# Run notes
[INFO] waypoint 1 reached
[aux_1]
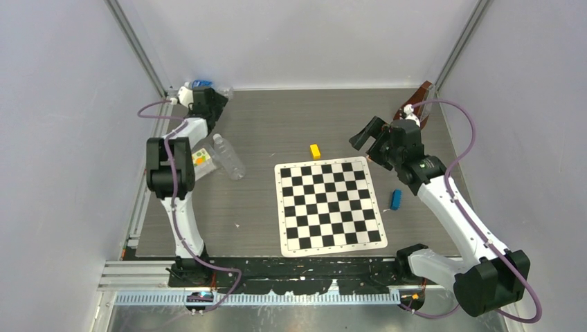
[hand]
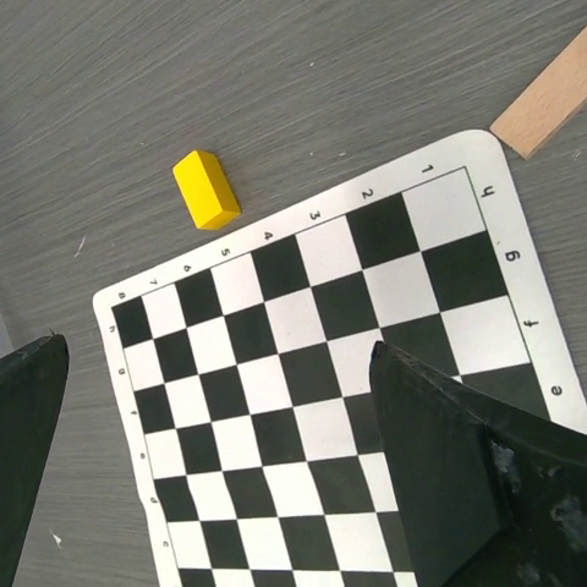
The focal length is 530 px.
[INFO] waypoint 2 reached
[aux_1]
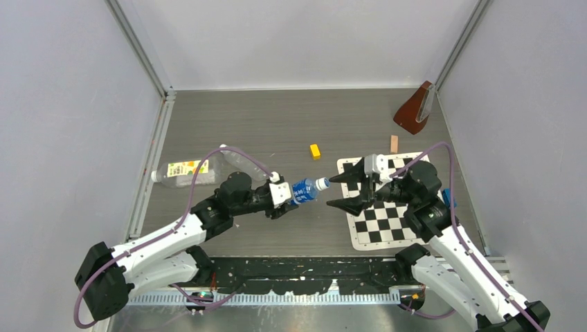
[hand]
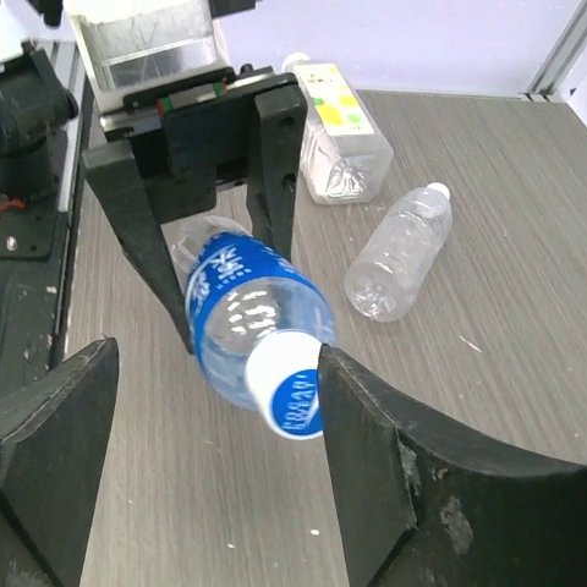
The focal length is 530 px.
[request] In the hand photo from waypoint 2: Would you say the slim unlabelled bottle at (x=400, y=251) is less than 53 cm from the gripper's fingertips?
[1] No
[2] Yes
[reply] [2]
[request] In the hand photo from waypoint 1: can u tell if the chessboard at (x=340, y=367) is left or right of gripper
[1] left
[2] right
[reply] [2]
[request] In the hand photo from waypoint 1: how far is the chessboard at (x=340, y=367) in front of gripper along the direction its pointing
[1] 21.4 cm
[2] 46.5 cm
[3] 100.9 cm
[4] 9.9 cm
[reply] [4]
